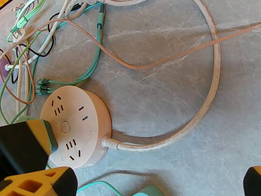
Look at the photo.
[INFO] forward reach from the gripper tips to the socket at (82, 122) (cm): 9.8
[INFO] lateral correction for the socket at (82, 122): left
